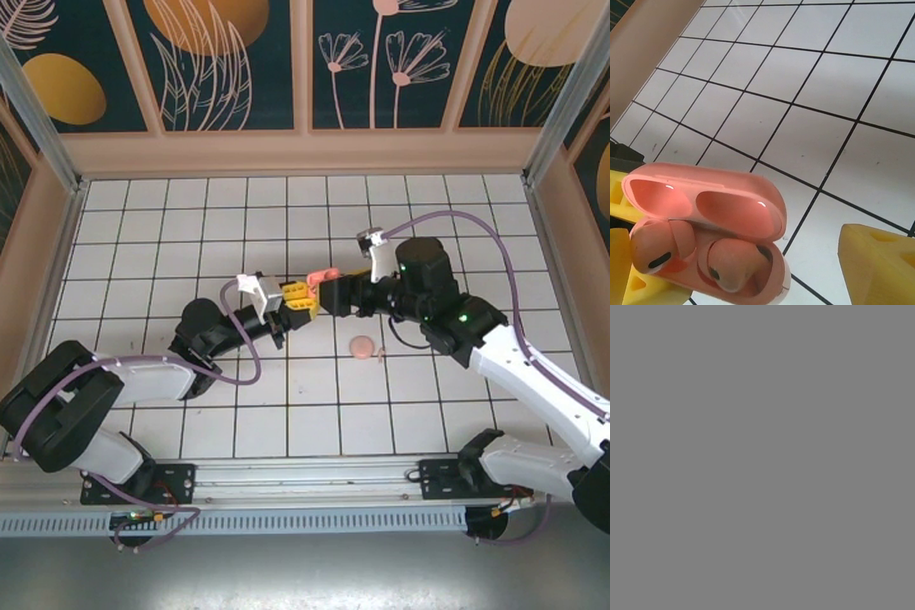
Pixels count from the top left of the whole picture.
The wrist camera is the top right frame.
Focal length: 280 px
**Homework: in the wrist camera image, how far above or below the gripper axis is the charging case at <741, 209> in inches?**
0.5 inches up in the wrist view.

**In the gripper's frame, what's the up/down move from the current aim to the open lid at <708, 202> in inches?**
The open lid at <708, 202> is 0.5 inches up.

**How far across, left or right, is the open lid at <708, 202> from the jaws in inches?**
My estimate is 0.3 inches left.

